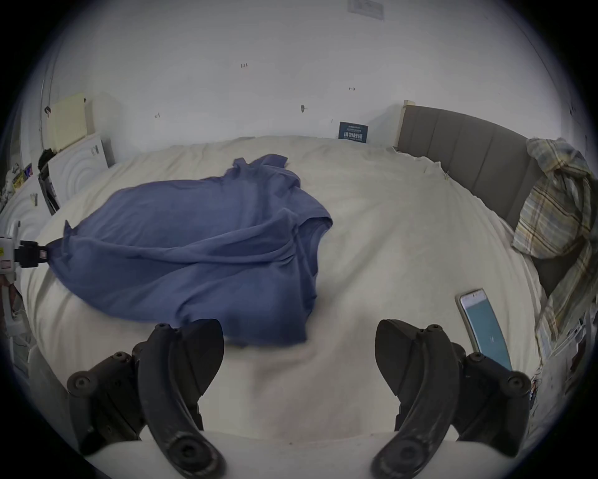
Figure out whether the surface at [244, 95] or the surface at [405, 275] is nearer the camera. Answer in a sentence.
The closer one is the surface at [405, 275].

Which is the far one, the surface at [296, 374] or the surface at [203, 105]? Answer in a sentence.
The surface at [203, 105] is further.

Compute the norm of the vector from the surface at [310, 239] to the surface at [203, 105]. Tell me briefly.
~112.4 centimeters

Could you estimate how far the surface at [310, 239] is from the camera? Tell me briefly.
Approximately 23.3 centimeters.

